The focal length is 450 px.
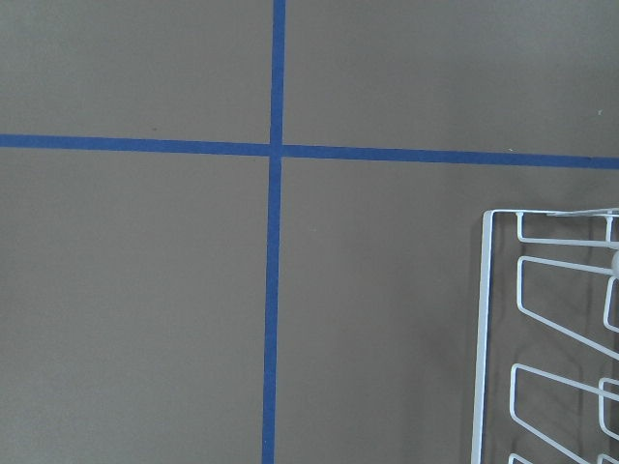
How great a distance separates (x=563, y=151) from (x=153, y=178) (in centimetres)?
34.6

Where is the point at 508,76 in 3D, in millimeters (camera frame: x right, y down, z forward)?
(169, -134, 381)

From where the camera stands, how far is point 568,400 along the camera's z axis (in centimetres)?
38.3

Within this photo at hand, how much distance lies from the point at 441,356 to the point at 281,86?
262 mm

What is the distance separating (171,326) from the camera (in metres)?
0.366

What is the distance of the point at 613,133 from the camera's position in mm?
387

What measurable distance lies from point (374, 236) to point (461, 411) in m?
0.165

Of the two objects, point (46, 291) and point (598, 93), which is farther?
point (598, 93)

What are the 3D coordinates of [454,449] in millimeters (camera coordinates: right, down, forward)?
(122, 182, 378)

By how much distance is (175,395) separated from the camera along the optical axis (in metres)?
0.366

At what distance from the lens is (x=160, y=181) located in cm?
36.5

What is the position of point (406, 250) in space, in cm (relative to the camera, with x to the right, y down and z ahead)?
(8.1, 1.4, 37.6)

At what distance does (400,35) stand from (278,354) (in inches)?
11.22

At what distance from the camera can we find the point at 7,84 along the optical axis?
357mm

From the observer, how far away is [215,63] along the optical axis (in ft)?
1.203

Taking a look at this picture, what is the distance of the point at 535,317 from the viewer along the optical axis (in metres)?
0.380

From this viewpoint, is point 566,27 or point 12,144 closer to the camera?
point 12,144

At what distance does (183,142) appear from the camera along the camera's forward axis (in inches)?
14.40

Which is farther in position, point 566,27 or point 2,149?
point 566,27

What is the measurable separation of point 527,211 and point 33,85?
0.416 metres
